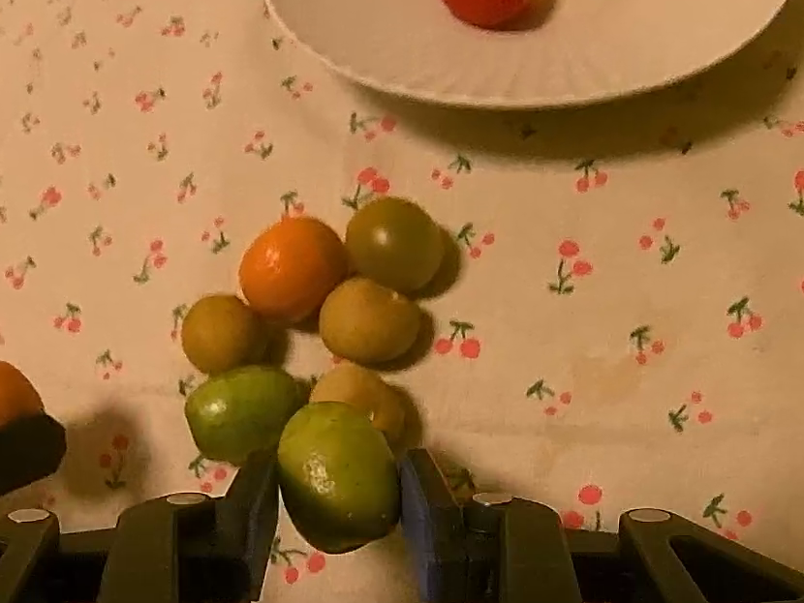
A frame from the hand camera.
Query: Suppose you tipped the photo onto its side so its top edge faced right. Which of the orange fruit at pixel (294, 260) or the green fruit at pixel (338, 474) would sit nearer the left edge?
Result: the green fruit
Query: Which of the orange fruit at pixel (294, 260) or the green fruit at pixel (338, 474) sits with a smaller gap to the image's lower border?
Result: the green fruit
Query: Someone says the green fruit at pixel (338, 474) is nearer to the camera than the orange fruit at pixel (294, 260). Are they right?
Result: yes
Query: Would the green fruit at pixel (338, 474) take up less of the picture if it were relocated to the orange fruit at pixel (294, 260)'s position?
Result: yes
